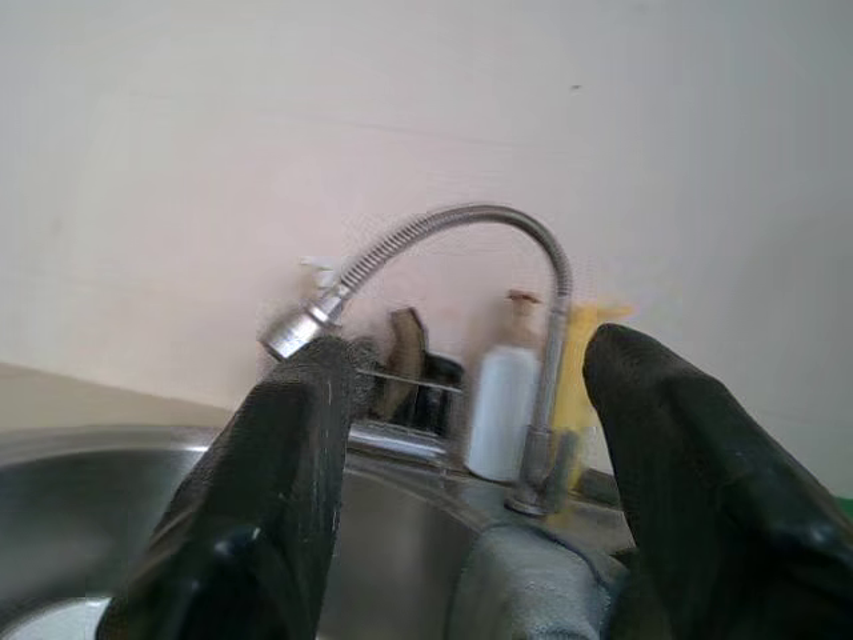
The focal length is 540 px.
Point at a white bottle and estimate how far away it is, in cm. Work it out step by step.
Pixel: (501, 414)
Opposite edges: (488, 479), (526, 294)
Span in pixels = sqrt((526 - 488)^2 + (479 - 294)^2) = 189 px
True span: about 18.9 cm
Distance = focal length * true span / span in pixels = 540 * 18.9 / 189 = 54.0 cm
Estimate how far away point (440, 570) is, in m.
0.436
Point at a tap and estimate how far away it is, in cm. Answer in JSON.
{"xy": [315, 316], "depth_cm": 36.2}
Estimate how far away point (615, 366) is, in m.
0.090
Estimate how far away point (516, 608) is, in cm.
31.8
